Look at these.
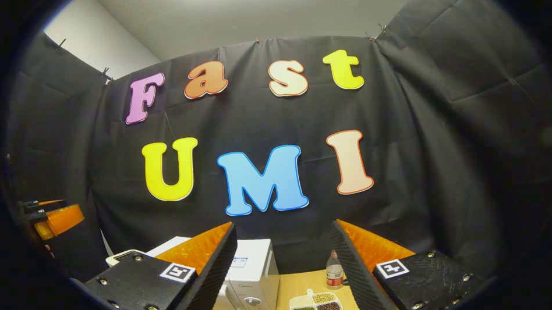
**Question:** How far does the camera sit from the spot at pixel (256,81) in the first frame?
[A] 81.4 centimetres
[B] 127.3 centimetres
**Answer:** [A]

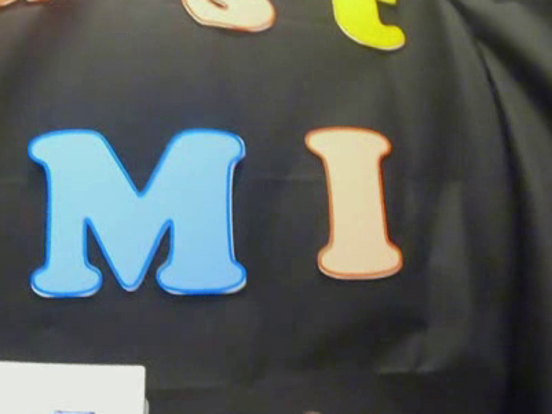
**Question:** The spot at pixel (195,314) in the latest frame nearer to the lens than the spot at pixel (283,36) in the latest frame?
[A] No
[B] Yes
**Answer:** [B]

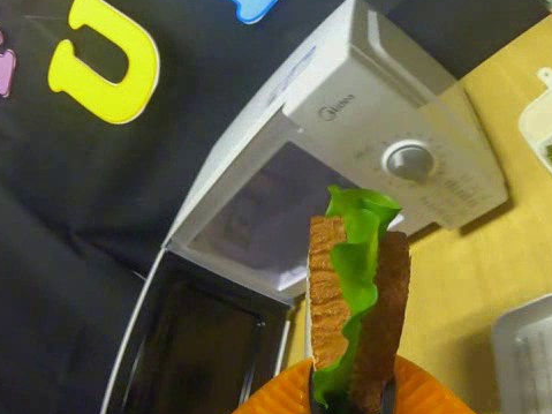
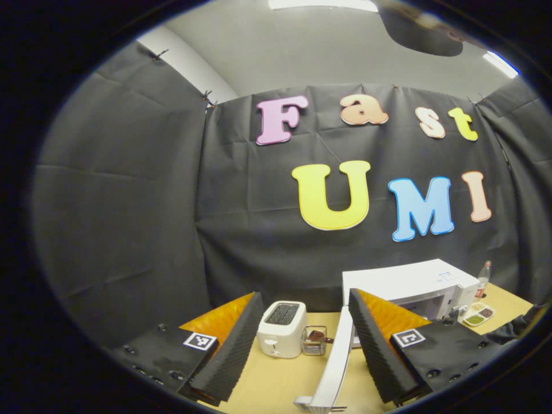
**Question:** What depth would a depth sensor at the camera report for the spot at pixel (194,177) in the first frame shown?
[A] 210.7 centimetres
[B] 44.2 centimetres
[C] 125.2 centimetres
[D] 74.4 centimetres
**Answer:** [D]

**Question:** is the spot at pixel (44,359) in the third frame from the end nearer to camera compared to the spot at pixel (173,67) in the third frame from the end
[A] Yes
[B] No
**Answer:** [A]

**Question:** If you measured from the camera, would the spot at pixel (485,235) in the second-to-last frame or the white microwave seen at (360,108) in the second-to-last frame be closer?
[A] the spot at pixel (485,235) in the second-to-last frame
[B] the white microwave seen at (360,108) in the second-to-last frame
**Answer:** [B]

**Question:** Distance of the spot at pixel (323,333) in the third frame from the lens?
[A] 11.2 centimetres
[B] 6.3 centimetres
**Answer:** [A]

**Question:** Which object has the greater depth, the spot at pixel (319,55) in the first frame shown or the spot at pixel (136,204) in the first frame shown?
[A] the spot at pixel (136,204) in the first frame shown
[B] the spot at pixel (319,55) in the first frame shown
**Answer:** [B]

